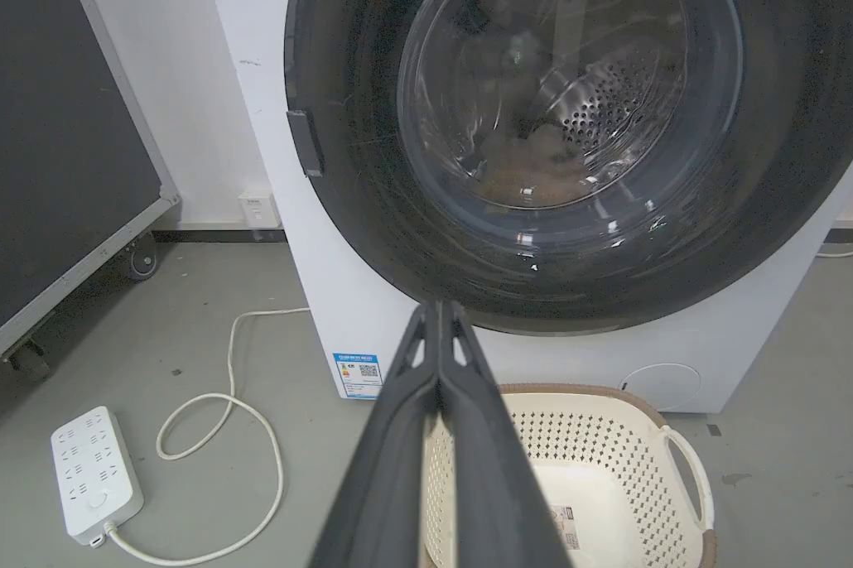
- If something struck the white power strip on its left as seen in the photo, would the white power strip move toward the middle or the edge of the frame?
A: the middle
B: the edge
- A
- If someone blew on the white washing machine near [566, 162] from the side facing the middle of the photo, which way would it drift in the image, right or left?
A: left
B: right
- B
